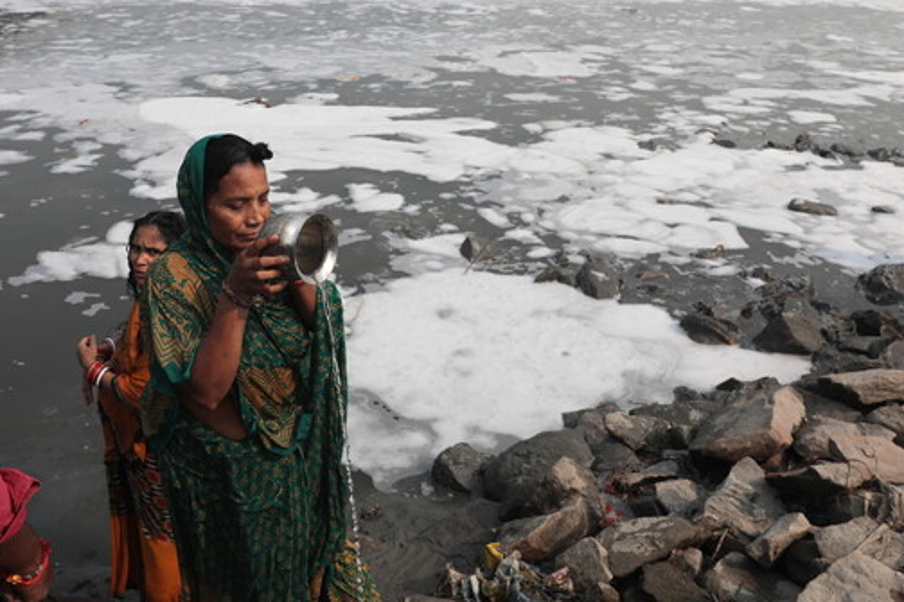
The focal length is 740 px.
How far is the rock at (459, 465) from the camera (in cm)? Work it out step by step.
Opposite edges: (432, 463), (482, 474)
Physical size ~ 24.9 cm
Apparent size = sqrt((482 - 432)**2 + (474 - 463)**2) = 51 px
Depth = focal length * physical size / apparent size = 740 * 24.9 / 51 = 361.3 cm
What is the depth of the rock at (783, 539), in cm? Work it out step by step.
Opposite edges: (753, 560), (806, 516)
Physical size ~ 23.6 cm
Apparent size = sqrt((806 - 753)**2 + (560 - 516)**2) = 69 px
Depth = focal length * physical size / apparent size = 740 * 23.6 / 69 = 253.1 cm
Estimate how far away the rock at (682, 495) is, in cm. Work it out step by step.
Opposite edges: (655, 495), (704, 495)
Physical size ~ 20.7 cm
Apparent size = 704 - 655 = 49 px
Depth = focal length * physical size / apparent size = 740 * 20.7 / 49 = 312.6 cm
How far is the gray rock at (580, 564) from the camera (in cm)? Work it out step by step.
Opposite edges: (554, 562), (609, 563)
Physical size ~ 19.7 cm
Apparent size = sqrt((609 - 554)**2 + (563 - 562)**2) = 55 px
Depth = focal length * physical size / apparent size = 740 * 19.7 / 55 = 265.1 cm
